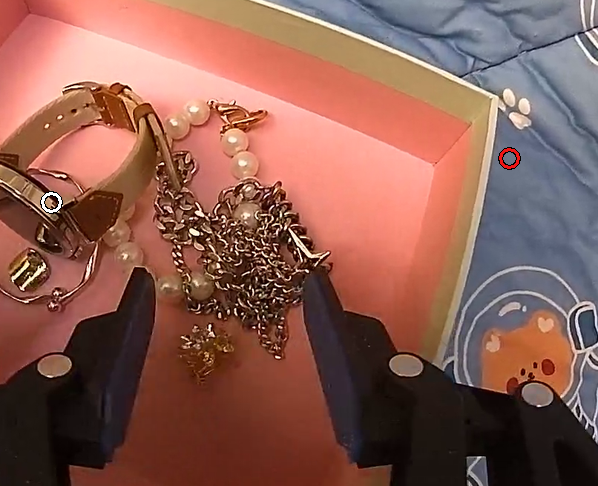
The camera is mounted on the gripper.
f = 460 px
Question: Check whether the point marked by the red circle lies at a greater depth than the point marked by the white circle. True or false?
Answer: True

